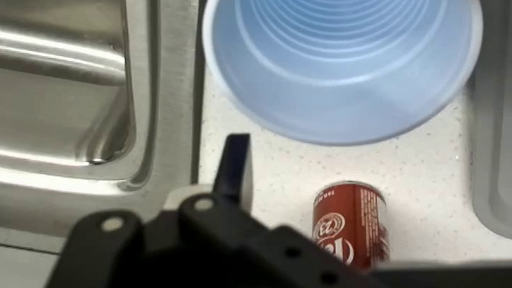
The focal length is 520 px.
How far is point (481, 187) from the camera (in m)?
0.37
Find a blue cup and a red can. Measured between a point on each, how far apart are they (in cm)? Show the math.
Blue cup: at (344, 8), depth: about 24.9 cm
Red can: at (350, 234), depth: about 35.6 cm
Gap across the image: about 13.9 cm
Depth gap = 35.6 - 24.9 = 10.7 cm
Straight-line distance = sqrt(gap across the image^2 + depth gap^2) = sqrt(13.9^2 + 10.7^2) = 17.5 cm
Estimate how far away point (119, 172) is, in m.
0.41
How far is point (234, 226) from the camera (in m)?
0.10
